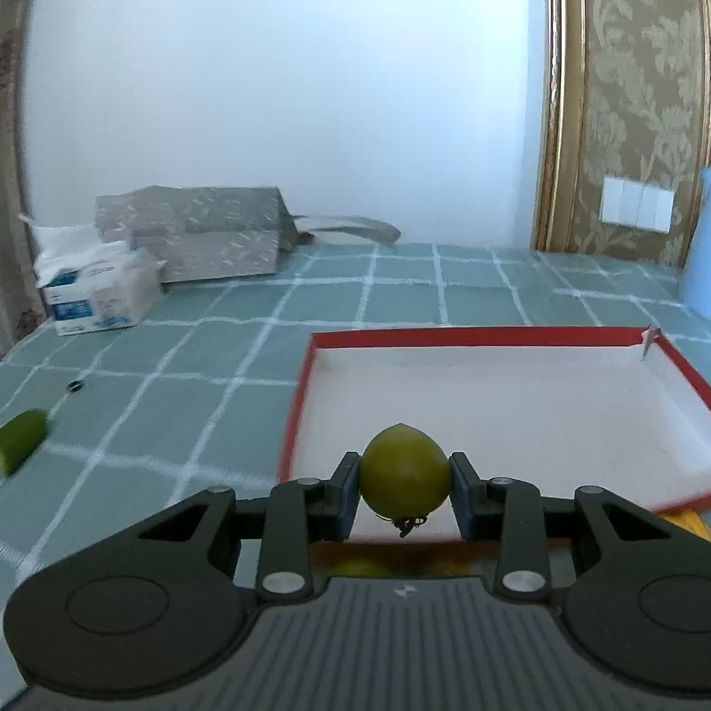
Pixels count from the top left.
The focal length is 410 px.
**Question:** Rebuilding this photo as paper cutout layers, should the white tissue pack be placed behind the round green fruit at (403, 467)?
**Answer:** yes

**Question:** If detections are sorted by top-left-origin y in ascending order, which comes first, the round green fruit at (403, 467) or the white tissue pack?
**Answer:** the white tissue pack

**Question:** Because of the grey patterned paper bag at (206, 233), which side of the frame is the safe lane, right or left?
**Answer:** right

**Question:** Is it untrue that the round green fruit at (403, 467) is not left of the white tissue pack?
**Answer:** no

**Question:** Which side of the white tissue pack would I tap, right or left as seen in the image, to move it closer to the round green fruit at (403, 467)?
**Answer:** left

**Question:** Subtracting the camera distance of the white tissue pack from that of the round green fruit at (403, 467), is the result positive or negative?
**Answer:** negative

